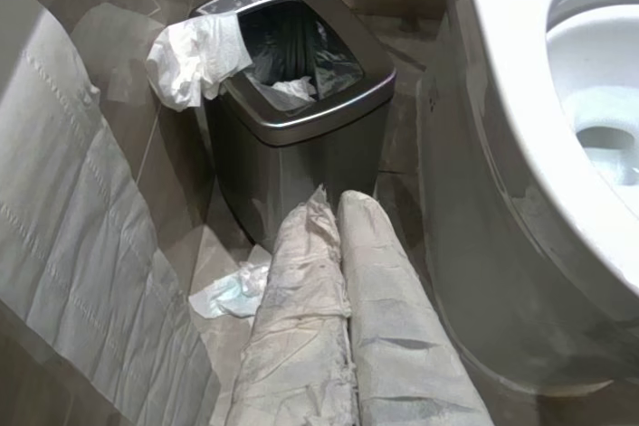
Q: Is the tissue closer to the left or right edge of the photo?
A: Left.
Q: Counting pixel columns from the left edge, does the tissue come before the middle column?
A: Yes.
